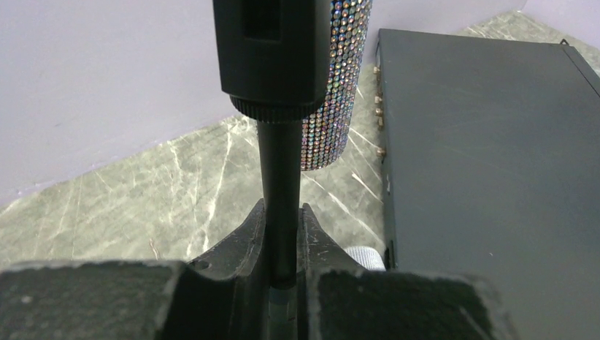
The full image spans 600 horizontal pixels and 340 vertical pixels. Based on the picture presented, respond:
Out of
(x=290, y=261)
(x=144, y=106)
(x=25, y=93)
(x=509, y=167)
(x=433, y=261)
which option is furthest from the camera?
(x=144, y=106)

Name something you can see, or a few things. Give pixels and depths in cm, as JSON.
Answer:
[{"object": "clip", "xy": [273, 53], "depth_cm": 6.6}]

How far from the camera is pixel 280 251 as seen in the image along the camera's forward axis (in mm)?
88

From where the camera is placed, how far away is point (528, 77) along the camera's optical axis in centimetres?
41.3

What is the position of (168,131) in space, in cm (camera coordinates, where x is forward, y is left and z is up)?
(38.0, 15.8, 4.6)

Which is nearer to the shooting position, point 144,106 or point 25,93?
point 25,93

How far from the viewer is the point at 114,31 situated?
0.283 m

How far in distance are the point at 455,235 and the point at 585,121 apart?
0.247 metres

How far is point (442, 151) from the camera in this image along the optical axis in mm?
321

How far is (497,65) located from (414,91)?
14.3 centimetres

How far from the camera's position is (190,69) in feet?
1.139

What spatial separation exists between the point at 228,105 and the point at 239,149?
0.216 feet

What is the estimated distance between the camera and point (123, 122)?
1.116ft

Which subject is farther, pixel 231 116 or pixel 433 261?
pixel 231 116

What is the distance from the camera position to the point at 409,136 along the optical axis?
0.334 m

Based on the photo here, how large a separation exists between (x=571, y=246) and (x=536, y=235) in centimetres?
2.7

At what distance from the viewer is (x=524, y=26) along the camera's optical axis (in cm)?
63.4

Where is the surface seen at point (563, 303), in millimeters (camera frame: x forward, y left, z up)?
(229, -195, -98)
